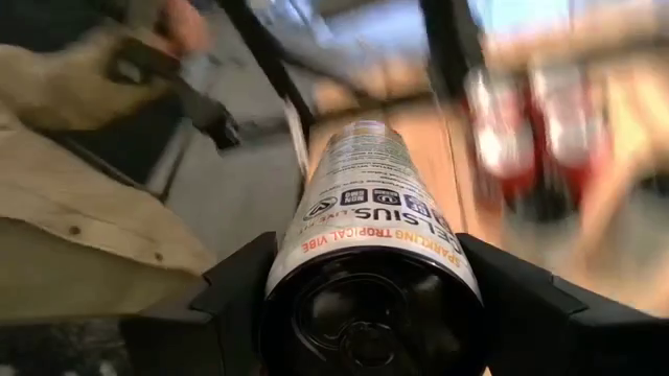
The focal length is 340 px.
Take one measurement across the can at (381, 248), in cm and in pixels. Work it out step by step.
True size ≈ 4.6 cm
Endpoints: (281, 248), (461, 248)
Size in the image = 461 - 281 = 180 px
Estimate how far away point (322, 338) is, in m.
0.077
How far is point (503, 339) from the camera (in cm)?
7.8
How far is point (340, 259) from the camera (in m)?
0.074
